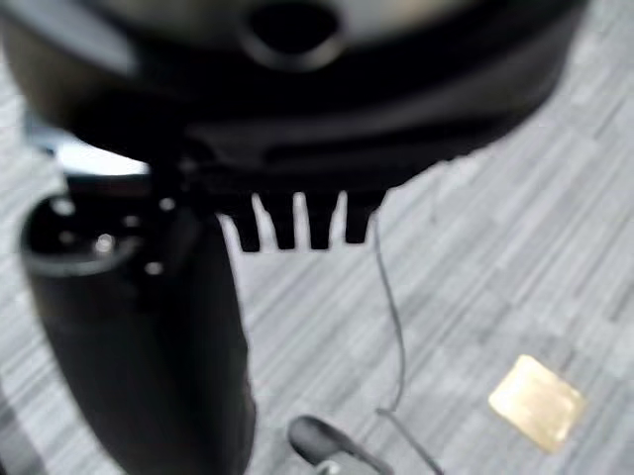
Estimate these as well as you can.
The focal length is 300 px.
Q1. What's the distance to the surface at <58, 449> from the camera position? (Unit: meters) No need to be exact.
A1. 0.60 meters

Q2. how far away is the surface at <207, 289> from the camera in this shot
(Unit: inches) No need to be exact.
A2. 3 inches

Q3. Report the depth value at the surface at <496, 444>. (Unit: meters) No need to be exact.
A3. 0.60 meters

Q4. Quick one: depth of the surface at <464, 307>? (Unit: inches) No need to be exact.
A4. 27 inches

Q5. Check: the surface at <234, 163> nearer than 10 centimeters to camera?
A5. yes

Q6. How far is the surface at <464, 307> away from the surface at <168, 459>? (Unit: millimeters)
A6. 719 millimeters

